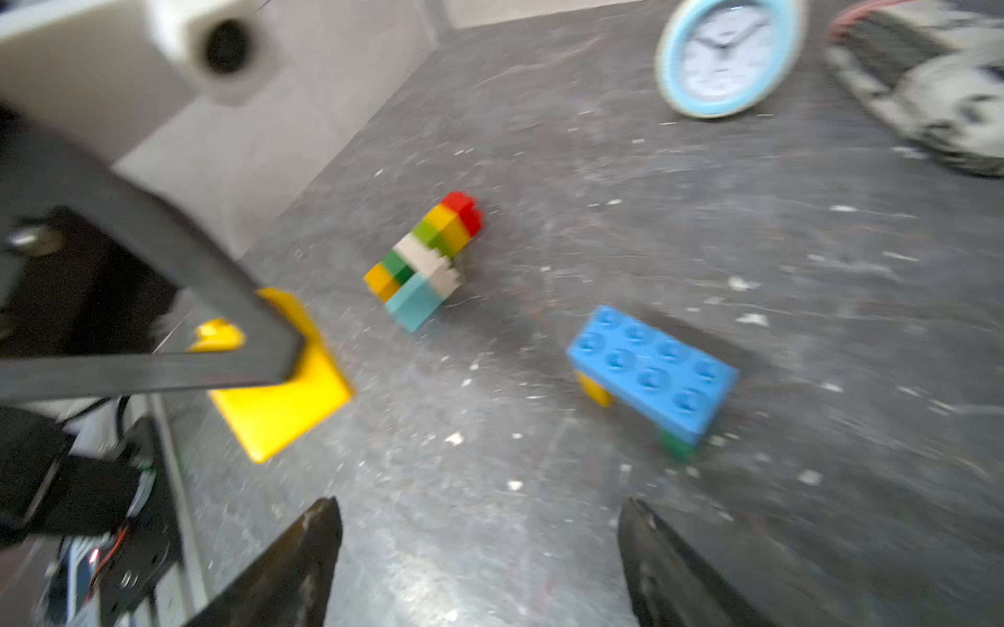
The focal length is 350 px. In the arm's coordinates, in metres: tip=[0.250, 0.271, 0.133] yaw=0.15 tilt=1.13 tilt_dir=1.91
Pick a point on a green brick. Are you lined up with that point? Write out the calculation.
Green brick: at (426, 233)
Spot straight below the gripper: (570, 550)
Error right in the picture ≈ -0.089 m
Error up in the picture ≈ 0.225 m
Picture right, in the arm's axes = (cos(yaw), sin(yaw)) = (cos(0.15), sin(0.15)) = (0.989, 0.149)
Picture up, in the arm's axes = (-sin(yaw), cos(yaw)) = (-0.149, 0.989)
Move = error right · picture right + error up · picture up = -0.089 · (0.989, 0.149) + 0.225 · (-0.149, 0.989) = (-0.122, 0.209) m
Goal = tip + move = (0.250, 0.271) + (-0.122, 0.209) = (0.128, 0.480) m
Distance to move = √((-0.122)² + 0.209²) = 0.242 m
Lined up (within 0.02 m)? 0.242 ≥ 0.02, so no
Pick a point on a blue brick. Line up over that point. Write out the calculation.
Blue brick: at (657, 373)
Spot straight below the gripper: (570, 550)
Error right in the picture ≈ 0.058 m
Error up in the picture ≈ 0.056 m
Picture right, in the arm's axes = (cos(yaw), sin(yaw)) = (cos(0.15), sin(0.15)) = (0.989, 0.149)
Picture up, in the arm's axes = (-sin(yaw), cos(yaw)) = (-0.149, 0.989)
Move = error right · picture right + error up · picture up = 0.058 · (0.989, 0.149) + 0.056 · (-0.149, 0.989) = (0.049, 0.064) m
Goal = tip + move = (0.250, 0.271) + (0.049, 0.064) = (0.299, 0.335) m
Distance to move = √(0.049² + 0.064²) = 0.081 m
Lined up before the move (within 0.02 m)? 0.081 ≥ 0.02, so no
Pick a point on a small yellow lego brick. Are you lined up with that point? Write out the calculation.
Small yellow lego brick: at (381, 283)
Spot straight below the gripper: (570, 550)
Error right in the picture ≈ -0.132 m
Error up in the picture ≈ 0.185 m
Picture right, in the arm's axes = (cos(yaw), sin(yaw)) = (cos(0.15), sin(0.15)) = (0.989, 0.149)
Picture up, in the arm's axes = (-sin(yaw), cos(yaw)) = (-0.149, 0.989)
Move = error right · picture right + error up · picture up = -0.132 · (0.989, 0.149) + 0.185 · (-0.149, 0.989) = (-0.158, 0.163) m
Goal = tip + move = (0.250, 0.271) + (-0.158, 0.163) = (0.092, 0.434) m
Distance to move = √((-0.158)² + 0.163²) = 0.227 m
Lined up (within 0.02 m)? 0.227 ≥ 0.02, so no
